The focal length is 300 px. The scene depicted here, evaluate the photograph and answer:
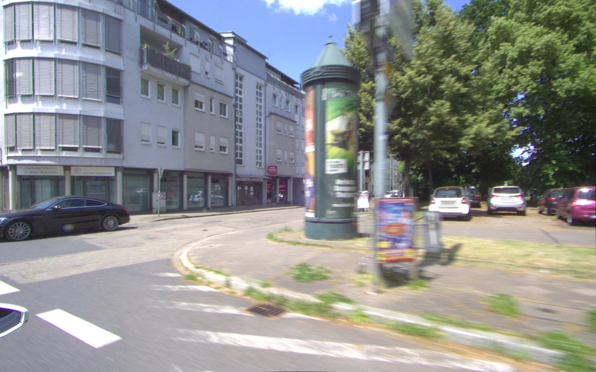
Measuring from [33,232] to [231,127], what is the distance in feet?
54.9

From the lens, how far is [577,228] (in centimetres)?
1148

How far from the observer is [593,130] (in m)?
30.6

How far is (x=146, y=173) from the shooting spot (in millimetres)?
19810

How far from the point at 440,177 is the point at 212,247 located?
32693 millimetres

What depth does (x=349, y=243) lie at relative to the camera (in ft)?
24.3

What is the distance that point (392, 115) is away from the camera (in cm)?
455

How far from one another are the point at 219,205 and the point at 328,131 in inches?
750

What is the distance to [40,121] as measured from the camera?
16.0 meters

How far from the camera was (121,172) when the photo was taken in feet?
58.4

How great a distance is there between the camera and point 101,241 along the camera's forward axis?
955 centimetres

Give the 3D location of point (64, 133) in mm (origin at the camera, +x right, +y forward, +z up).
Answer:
(-12424, 16199, 3003)

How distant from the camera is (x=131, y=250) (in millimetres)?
8261

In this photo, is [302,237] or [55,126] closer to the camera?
[302,237]

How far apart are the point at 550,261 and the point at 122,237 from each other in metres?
11.6

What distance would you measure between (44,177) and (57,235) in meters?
11.4

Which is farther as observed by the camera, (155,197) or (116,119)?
(155,197)

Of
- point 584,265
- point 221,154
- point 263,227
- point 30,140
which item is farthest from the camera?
point 221,154

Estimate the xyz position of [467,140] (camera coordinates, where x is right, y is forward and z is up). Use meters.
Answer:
(8.22, 14.82, 2.38)

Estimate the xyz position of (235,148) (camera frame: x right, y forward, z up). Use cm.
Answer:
(-541, 2624, 353)

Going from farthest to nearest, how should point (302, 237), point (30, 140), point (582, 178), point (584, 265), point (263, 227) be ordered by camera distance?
1. point (582, 178)
2. point (30, 140)
3. point (263, 227)
4. point (302, 237)
5. point (584, 265)

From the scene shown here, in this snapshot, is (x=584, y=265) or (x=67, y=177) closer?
(x=584, y=265)

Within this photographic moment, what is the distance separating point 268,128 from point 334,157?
23.5 m
